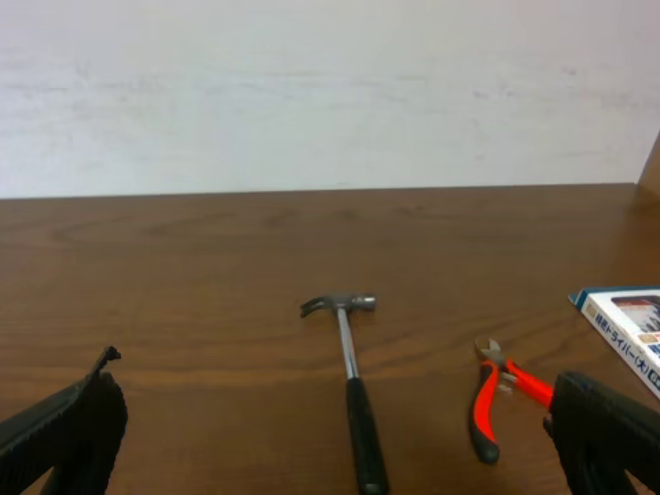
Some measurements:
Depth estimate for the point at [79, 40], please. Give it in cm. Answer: 48.2 cm or so.
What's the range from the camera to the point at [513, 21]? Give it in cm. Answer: Somewhere near 53.2 cm.
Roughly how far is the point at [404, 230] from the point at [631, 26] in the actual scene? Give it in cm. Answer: I'd say 39.0 cm.
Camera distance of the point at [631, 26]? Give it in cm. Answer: Close to 55.3 cm.
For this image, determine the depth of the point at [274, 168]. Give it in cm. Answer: Depth: 58.8 cm.
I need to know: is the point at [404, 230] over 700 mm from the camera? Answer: No.
